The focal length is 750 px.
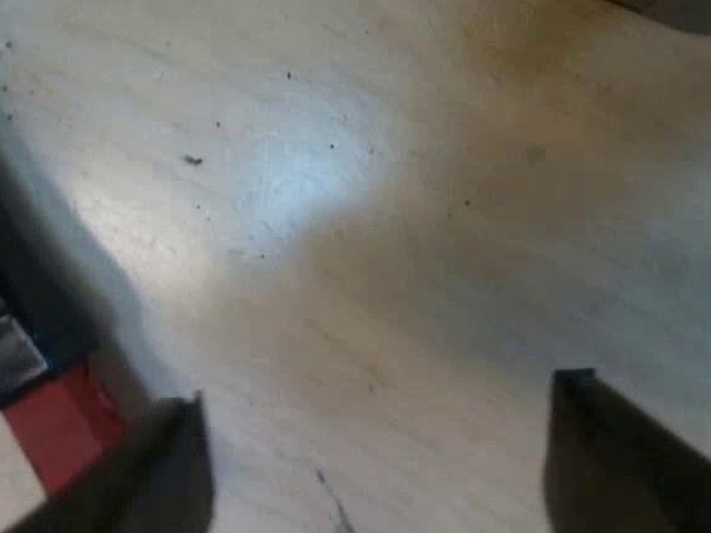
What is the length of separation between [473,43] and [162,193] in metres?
0.085

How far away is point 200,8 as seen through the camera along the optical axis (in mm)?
183

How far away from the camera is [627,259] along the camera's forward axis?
0.605 feet

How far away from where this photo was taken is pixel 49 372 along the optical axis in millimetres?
174

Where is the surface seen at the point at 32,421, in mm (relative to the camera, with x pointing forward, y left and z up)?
(178, 75, -36)

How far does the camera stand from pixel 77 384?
0.178 metres

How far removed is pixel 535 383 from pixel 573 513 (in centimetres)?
8.5

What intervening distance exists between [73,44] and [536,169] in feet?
0.384

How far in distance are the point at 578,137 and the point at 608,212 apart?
0.064ft

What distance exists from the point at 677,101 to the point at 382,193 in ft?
0.237

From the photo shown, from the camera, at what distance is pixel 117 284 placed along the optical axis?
19.6cm

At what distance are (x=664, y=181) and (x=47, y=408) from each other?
0.155 m

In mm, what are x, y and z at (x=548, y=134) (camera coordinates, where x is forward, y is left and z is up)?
(181, -46, 32)

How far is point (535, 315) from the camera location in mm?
188

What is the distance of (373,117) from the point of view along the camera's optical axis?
0.184 m

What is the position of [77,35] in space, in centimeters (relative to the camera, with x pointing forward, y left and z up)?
(18.7, 6.8, 5.7)

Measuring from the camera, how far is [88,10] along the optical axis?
18.5 cm

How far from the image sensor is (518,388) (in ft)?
0.630
